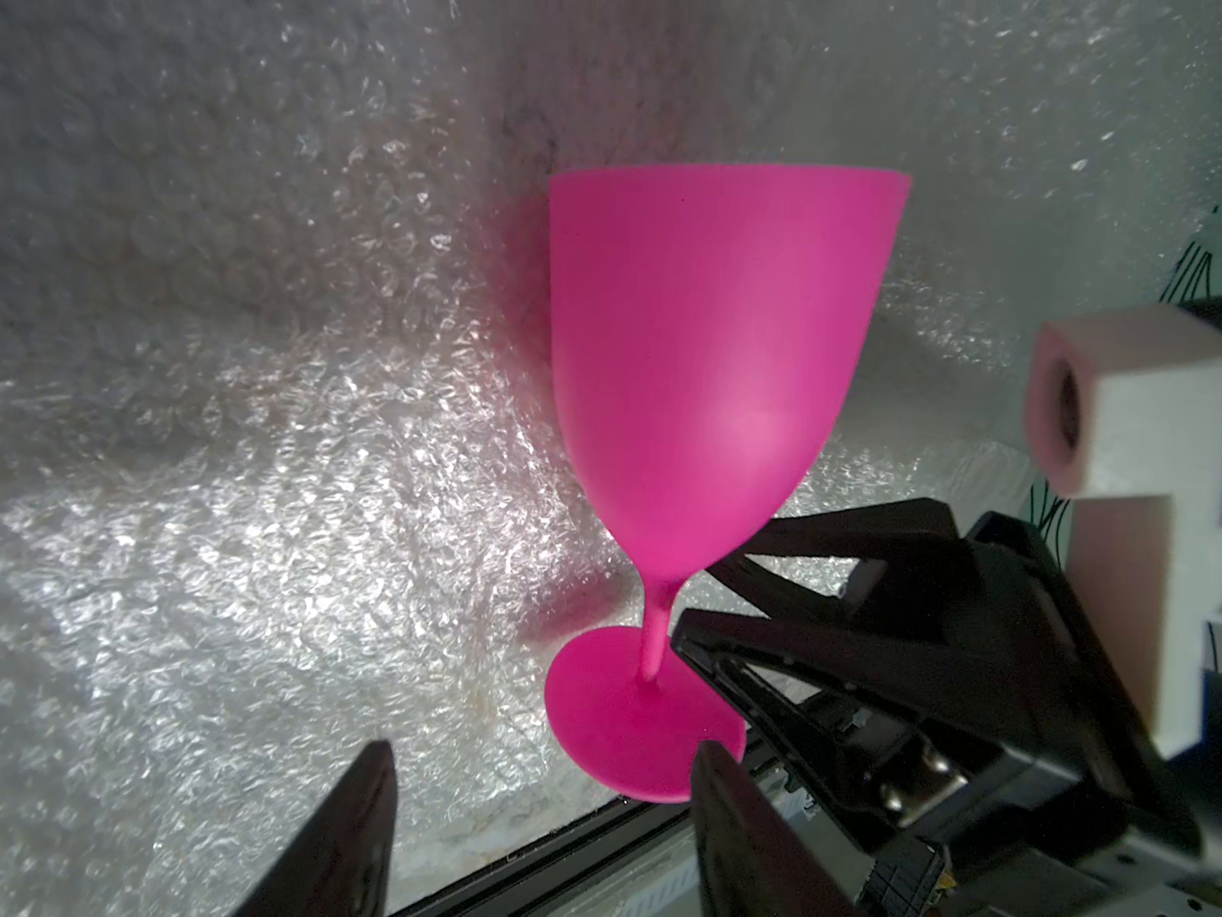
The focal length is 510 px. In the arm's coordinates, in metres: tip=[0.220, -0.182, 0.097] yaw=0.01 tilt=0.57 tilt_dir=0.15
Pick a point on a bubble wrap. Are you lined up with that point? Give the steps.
Bubble wrap: at (212, 533)
Spot straight below the gripper: (399, 542)
Gap right in the image ≈ -0.047 m
Gap up in the image ≈ 0.017 m
Image right, in the arm's axes = (cos(yaw), sin(yaw)) = (cos(0.01), sin(0.01)) = (1.000, 0.010)
Image up, in the arm's axes = (-sin(yaw), cos(yaw)) = (-0.010, 1.000)
Move = gap right * image right + gap up * image up = -0.047 * (1.000, 0.010) + 0.017 * (-0.010, 1.000) = (-0.047, 0.017) m
Target = tip + move = (0.220, -0.182) + (-0.047, 0.017) = (0.173, -0.165) m
Length of the move = sqrt((-0.047)^2 + 0.017^2) = 0.050 m
Lined up (within 0.02 m)? 0.050 >= 0.02, so no
